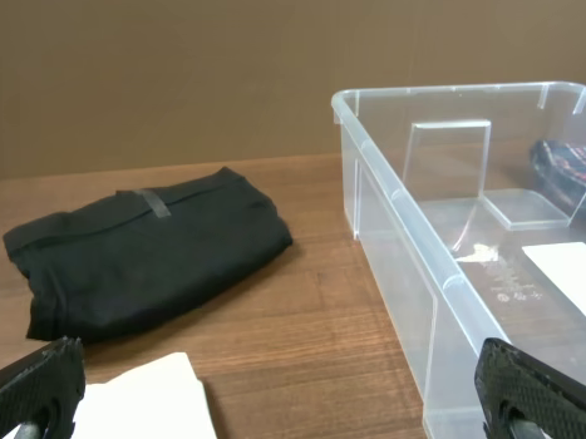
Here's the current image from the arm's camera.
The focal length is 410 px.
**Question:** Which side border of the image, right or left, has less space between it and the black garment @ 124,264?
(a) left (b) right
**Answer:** a

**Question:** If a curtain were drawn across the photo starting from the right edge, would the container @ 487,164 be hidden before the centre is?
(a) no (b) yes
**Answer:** b

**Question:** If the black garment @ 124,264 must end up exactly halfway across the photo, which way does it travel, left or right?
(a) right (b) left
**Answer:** a

